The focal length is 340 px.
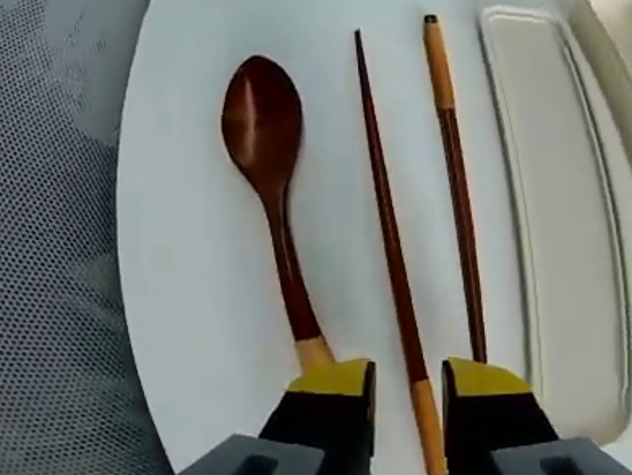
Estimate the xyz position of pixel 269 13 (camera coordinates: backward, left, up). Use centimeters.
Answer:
(-18.0, 3.7, 13.5)

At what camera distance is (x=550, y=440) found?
0.178 feet

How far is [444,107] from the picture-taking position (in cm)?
14.2

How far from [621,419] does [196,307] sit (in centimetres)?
21.4

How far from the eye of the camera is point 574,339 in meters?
0.115

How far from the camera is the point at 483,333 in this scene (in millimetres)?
125

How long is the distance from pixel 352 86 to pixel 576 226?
127 millimetres

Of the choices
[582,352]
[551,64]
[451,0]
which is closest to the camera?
[582,352]

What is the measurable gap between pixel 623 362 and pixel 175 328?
216 mm

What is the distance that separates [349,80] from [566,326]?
157 millimetres

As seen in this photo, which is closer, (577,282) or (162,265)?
(577,282)

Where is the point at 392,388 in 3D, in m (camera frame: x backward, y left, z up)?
(-0.130, -0.029, -0.063)

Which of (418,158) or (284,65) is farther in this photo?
(284,65)

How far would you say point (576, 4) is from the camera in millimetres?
127

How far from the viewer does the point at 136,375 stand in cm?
19.0

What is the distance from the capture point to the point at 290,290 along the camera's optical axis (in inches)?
5.46

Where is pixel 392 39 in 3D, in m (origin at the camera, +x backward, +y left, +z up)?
(-0.158, -0.037, 0.106)

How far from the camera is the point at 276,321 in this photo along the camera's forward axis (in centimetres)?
14.5

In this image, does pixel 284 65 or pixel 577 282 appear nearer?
pixel 577 282

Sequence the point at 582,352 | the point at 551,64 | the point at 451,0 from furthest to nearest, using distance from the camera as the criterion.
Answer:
the point at 451,0 > the point at 551,64 > the point at 582,352

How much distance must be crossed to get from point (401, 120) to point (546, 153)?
0.237 ft

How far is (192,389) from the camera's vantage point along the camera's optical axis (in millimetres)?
149

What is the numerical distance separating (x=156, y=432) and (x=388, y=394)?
128 millimetres
